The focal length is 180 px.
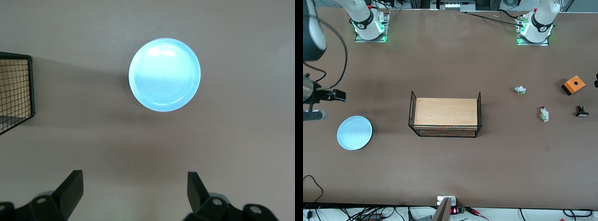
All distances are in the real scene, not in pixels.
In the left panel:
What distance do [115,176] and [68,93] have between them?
11.30 inches

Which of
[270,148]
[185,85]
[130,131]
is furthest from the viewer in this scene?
[270,148]

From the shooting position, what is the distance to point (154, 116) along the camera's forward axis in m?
0.508

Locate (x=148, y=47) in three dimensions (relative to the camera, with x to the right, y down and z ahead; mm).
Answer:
(0, -159, 442)

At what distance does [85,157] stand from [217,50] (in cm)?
47.9

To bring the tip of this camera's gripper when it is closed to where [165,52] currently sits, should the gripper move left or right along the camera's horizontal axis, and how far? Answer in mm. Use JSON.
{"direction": "right", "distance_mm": 53}

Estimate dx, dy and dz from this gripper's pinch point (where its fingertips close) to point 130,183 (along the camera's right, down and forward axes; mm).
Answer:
(-45, 170, 405)

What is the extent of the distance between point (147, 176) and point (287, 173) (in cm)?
47.8

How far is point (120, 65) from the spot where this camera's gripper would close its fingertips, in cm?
35.1

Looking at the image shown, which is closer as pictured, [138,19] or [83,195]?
[138,19]

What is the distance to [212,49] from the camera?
463mm

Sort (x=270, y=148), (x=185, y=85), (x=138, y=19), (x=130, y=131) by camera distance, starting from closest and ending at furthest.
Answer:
(x=138, y=19), (x=185, y=85), (x=130, y=131), (x=270, y=148)

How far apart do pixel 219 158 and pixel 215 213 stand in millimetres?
514

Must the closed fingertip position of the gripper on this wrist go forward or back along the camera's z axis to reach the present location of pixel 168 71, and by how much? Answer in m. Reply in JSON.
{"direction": "forward", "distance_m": 0.305}

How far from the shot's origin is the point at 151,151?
539 millimetres

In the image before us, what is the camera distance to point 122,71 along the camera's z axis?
1.526 ft

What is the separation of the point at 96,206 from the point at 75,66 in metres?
0.454

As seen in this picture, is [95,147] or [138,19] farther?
[95,147]

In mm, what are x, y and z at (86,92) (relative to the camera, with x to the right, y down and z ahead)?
(-164, -49, 474)

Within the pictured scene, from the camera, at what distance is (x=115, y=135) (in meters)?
0.516

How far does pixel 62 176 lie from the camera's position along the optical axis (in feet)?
1.790

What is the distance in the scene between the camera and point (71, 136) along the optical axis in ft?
1.667

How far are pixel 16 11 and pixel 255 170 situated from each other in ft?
2.654

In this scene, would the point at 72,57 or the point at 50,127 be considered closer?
the point at 72,57

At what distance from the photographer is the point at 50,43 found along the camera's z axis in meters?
0.432

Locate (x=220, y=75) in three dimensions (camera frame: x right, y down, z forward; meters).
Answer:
(0.195, -0.097, 0.485)

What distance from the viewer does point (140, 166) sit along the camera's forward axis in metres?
0.553
